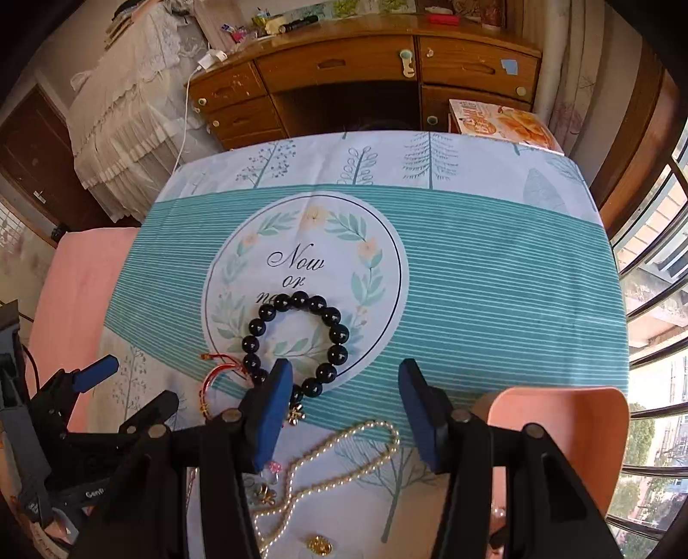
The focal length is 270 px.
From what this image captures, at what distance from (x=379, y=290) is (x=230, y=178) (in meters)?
0.272

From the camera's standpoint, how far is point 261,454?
65 mm

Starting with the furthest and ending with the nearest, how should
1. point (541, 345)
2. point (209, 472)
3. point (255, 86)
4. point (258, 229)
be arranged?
point (255, 86), point (258, 229), point (541, 345), point (209, 472)

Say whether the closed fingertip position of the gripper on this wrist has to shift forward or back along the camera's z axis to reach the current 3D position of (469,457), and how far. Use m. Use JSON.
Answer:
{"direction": "back", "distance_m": 0.072}

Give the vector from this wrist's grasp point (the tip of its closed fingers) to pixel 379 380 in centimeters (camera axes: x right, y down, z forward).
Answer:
(2.3, 2.5, 5.4)

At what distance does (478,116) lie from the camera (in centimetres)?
41.4

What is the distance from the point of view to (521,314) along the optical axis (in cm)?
17.5

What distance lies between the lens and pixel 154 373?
0.227 meters

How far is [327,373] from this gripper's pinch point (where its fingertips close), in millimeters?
57

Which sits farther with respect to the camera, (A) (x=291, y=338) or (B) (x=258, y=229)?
(B) (x=258, y=229)

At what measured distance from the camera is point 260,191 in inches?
11.41

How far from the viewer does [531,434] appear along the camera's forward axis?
63mm

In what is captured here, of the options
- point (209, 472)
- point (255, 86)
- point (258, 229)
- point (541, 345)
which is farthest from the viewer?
point (255, 86)

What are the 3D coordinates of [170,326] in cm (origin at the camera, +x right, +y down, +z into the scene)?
(-19.4, 3.3, 24.5)

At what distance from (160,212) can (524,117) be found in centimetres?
78.2

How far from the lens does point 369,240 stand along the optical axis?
0.230 metres

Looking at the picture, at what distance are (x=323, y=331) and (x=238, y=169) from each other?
10.93 inches

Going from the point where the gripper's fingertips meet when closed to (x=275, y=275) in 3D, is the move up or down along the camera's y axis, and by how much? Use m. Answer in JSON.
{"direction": "up", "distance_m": 0.056}

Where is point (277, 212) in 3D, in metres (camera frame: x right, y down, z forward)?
(-0.074, -0.091, 0.269)

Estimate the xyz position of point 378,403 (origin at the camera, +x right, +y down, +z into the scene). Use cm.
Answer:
(2.4, 7.6, 17.7)

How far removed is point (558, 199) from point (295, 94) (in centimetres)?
87.2

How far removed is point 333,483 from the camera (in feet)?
0.516

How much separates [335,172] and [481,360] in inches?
9.54

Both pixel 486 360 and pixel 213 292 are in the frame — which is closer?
pixel 486 360

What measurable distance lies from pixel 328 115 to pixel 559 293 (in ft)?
3.091

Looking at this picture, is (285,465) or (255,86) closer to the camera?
(285,465)

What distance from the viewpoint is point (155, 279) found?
0.279 metres
